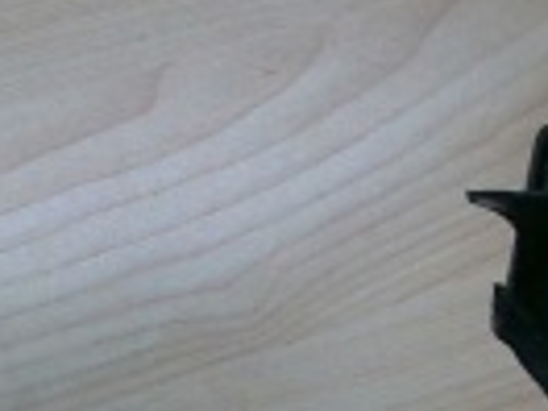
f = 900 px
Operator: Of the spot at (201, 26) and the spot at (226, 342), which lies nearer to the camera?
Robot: spot at (226, 342)
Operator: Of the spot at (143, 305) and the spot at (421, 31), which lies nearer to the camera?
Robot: spot at (143, 305)
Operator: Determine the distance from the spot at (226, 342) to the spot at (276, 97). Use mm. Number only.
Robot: 74
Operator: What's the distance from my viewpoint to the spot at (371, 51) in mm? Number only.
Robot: 271
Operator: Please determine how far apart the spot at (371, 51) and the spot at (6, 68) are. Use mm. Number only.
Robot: 105
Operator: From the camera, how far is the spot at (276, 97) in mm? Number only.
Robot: 256
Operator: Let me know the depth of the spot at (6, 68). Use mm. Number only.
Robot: 242
